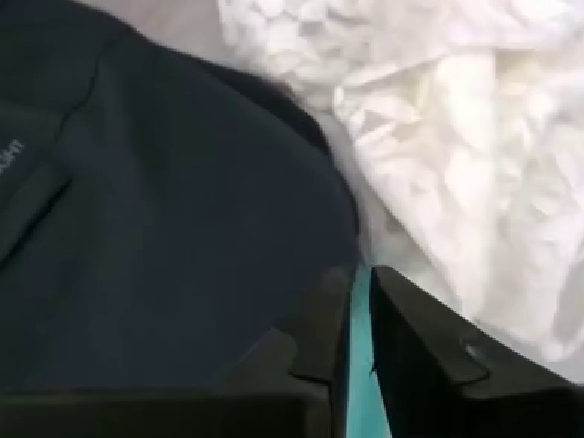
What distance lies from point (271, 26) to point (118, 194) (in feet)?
0.45

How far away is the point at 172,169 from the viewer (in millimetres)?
200

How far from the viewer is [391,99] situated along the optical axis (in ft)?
0.85

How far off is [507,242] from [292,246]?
5.10 inches

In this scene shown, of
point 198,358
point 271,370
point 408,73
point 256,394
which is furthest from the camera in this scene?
point 408,73

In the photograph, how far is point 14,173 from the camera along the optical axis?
18.9 cm

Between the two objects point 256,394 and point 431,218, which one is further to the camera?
point 431,218

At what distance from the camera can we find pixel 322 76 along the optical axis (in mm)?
265

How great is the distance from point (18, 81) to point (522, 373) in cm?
21.0

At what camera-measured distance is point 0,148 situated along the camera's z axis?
0.625 ft

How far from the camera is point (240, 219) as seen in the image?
203 mm

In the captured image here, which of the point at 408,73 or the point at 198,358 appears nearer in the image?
the point at 198,358

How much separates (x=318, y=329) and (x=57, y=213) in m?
0.15

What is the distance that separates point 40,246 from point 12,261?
0.01 m

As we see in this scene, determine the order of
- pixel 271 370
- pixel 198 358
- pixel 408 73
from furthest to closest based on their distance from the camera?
pixel 408 73
pixel 198 358
pixel 271 370

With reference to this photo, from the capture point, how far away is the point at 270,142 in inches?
8.50

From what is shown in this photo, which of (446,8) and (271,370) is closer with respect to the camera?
(271,370)

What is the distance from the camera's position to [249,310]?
0.648 feet

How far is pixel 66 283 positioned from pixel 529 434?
0.18 metres

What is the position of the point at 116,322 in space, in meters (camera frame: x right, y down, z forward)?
(-0.067, 0.040, 0.189)

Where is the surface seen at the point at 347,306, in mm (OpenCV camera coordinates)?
(10, 16, 86)

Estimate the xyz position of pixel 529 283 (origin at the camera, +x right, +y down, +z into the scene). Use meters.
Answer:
(0.130, 0.036, 0.259)

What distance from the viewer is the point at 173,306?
193mm
